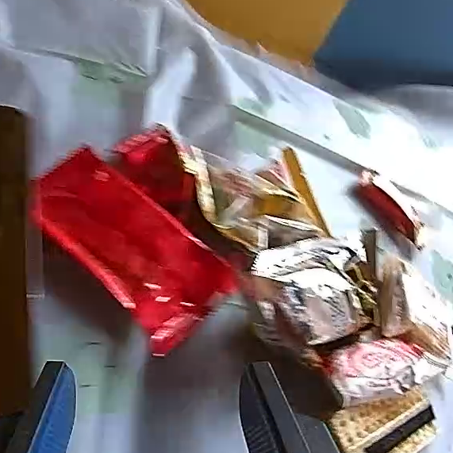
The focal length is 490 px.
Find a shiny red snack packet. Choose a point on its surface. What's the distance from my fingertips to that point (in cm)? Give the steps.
Where the fingertips would meet: pixel (155, 371), depth ~ 13.1 cm
Shiny red snack packet: pixel (129, 243), depth ~ 24.2 cm
Ahead = object depth - fingertip depth = 24.2 - 13.1 = 11.1 cm
Right of the fingertips ~ -1.3 cm
Down from the fingertips ~ -3.5 cm
Total distance = sqrt(ahead**2 + right**2 + down**2) = sqrt(11.1**2 + (-1.3)**2 + (-3.5)**2) = 11.7 cm
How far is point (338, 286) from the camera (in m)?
0.249
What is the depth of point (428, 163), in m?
0.466
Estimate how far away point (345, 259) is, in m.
0.265
